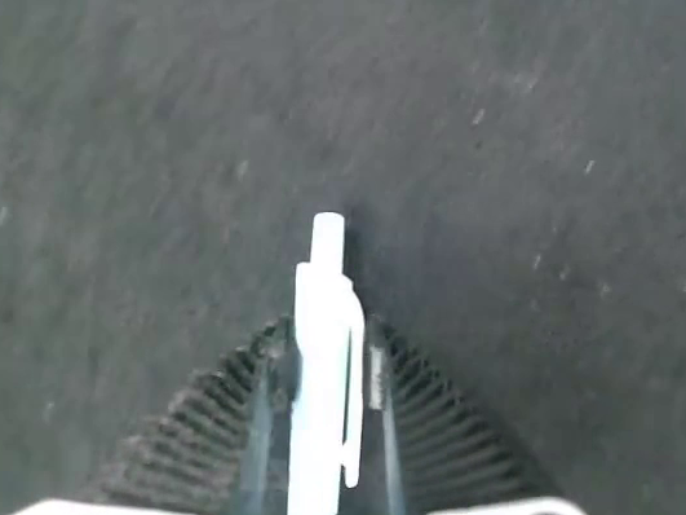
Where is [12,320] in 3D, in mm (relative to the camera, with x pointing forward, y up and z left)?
(129, -14, 72)

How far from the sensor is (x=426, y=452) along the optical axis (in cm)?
9.2

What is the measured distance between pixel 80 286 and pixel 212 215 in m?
0.033

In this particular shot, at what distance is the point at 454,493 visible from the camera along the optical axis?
8.4 cm

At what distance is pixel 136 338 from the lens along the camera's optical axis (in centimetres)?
13.0

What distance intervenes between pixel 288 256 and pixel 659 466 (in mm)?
102

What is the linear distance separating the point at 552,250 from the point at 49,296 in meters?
0.108

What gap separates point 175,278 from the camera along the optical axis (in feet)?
0.414

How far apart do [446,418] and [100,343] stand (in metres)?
0.078

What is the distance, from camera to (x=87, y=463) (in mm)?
139

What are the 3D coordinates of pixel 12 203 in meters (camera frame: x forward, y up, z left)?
(0.121, 0.011, 0.067)

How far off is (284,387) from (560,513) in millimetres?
59

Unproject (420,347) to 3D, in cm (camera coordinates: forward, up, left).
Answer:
(13.1, -2.0, -1.7)

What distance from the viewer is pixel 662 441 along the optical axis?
13.7 cm

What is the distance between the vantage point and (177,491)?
0.276ft

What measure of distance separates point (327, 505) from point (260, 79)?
0.092 m

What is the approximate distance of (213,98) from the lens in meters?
0.116

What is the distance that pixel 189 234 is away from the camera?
123 millimetres
